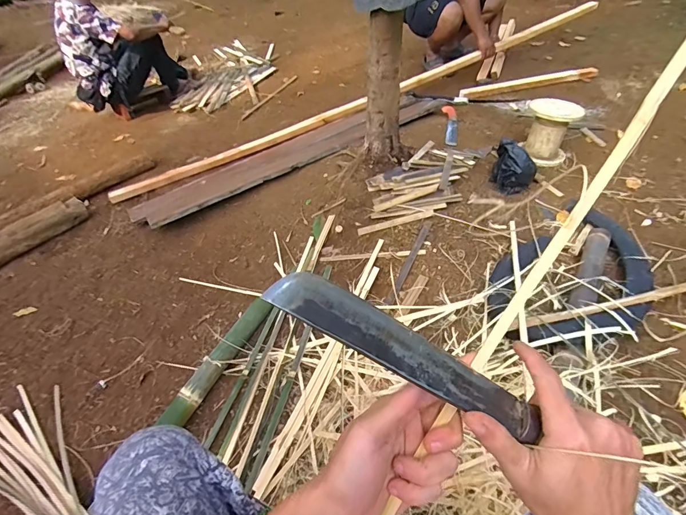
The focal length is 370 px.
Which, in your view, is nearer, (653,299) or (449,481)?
(449,481)

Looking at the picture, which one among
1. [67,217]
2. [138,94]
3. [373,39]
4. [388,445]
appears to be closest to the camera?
[388,445]

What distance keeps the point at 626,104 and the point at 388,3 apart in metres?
1.68

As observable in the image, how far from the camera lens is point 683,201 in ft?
4.27

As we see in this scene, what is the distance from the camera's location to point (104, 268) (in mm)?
1339

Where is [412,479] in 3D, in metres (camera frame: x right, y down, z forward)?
(0.052, 0.164, 0.275)

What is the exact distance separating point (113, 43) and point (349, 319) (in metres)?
2.41

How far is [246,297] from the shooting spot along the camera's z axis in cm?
115.4

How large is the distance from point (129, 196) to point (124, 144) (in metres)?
0.55

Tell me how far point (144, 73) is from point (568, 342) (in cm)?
245.9

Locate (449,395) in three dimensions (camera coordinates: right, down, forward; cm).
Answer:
(7.6, 10.0, 26.8)

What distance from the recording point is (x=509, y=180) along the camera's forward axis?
1301mm

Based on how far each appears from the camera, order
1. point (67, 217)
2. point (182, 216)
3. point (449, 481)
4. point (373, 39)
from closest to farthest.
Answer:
point (449, 481)
point (373, 39)
point (182, 216)
point (67, 217)

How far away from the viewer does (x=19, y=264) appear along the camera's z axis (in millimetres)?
1440

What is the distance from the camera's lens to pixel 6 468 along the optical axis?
0.87m

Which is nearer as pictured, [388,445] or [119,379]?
[388,445]

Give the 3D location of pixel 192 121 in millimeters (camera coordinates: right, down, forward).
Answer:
(-877, -791, 2164)

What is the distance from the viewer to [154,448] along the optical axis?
411 millimetres

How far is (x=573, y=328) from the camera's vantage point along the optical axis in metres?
0.89

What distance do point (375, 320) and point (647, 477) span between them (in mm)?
825

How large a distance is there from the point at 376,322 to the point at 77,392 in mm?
1094

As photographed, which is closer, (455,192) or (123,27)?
(455,192)

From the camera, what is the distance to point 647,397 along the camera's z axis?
0.83 metres
